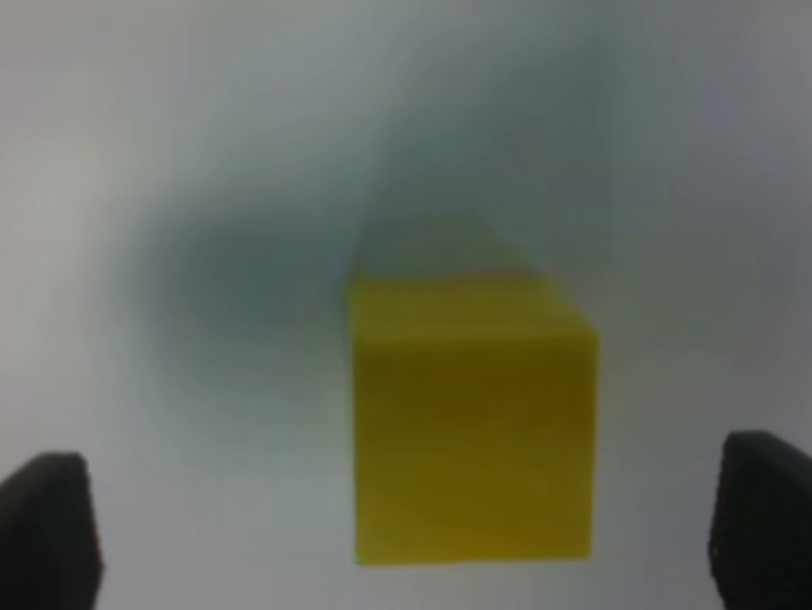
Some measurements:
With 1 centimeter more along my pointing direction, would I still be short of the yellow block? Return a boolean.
true
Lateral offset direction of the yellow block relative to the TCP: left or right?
right
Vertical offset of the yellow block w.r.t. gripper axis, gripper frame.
up: 0.7 centimeters
